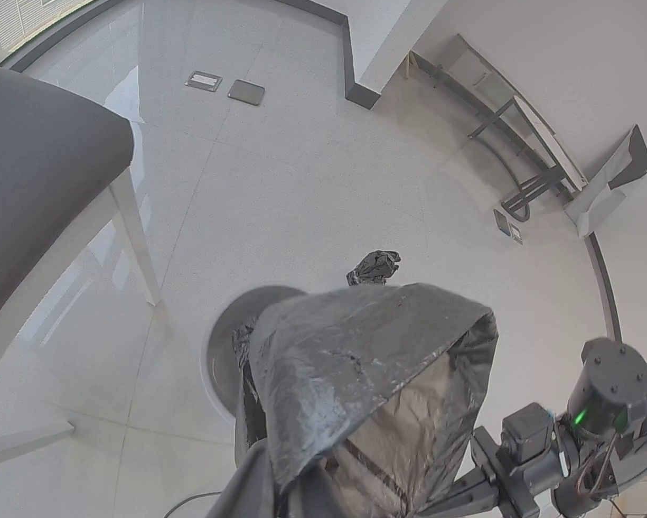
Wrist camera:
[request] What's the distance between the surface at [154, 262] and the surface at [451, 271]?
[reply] 99.7 cm
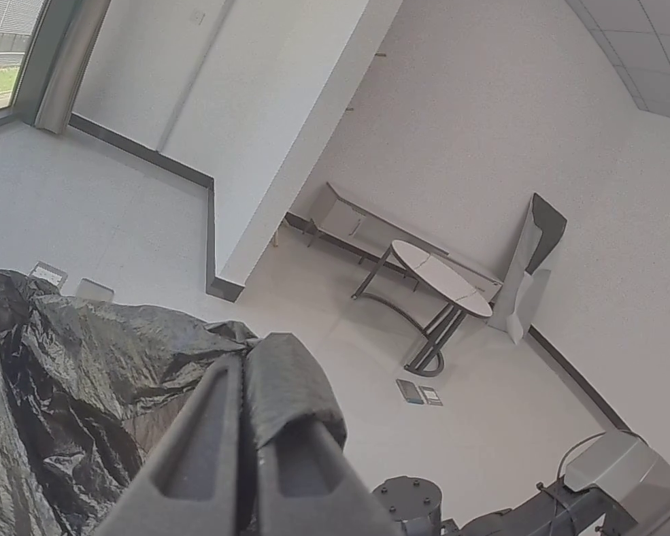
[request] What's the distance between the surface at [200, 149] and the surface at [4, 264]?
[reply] 167.1 cm
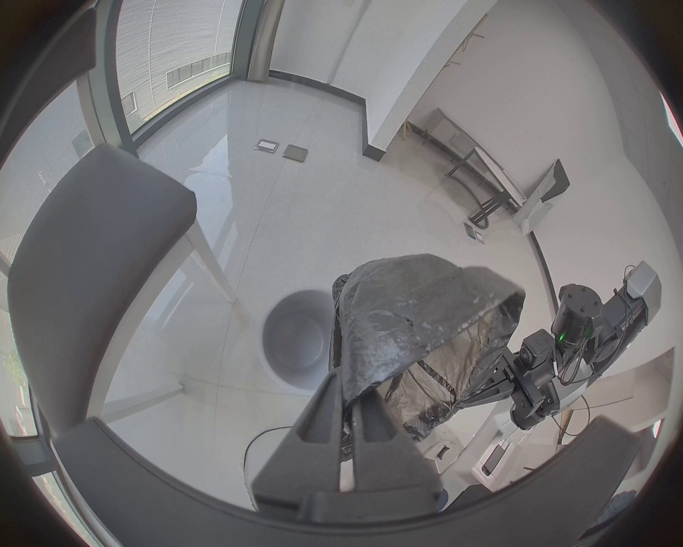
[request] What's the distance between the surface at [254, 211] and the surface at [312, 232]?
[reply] 25.4 cm
